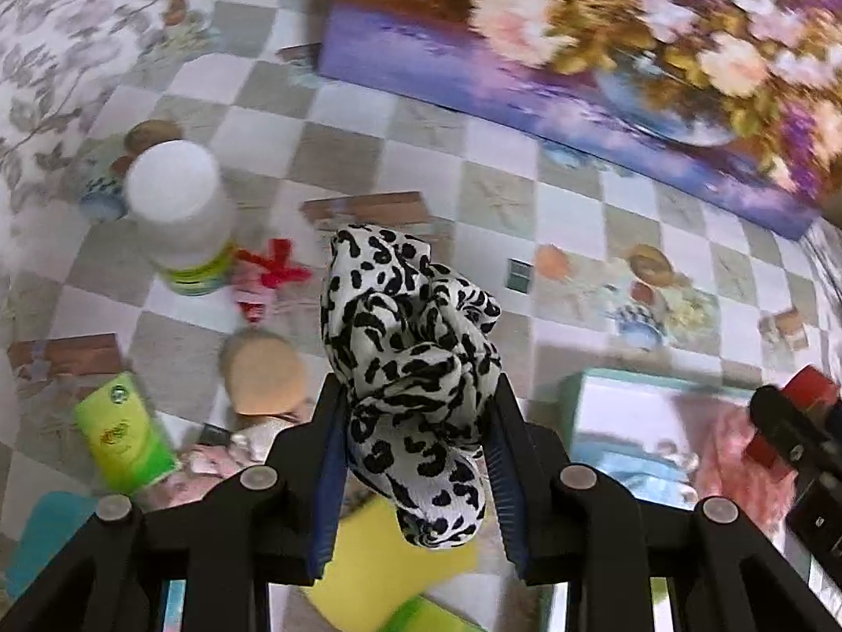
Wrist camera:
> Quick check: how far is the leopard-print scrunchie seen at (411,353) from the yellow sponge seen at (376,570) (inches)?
7.2 inches
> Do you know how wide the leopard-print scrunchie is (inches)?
1.4 inches
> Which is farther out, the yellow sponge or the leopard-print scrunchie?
The yellow sponge
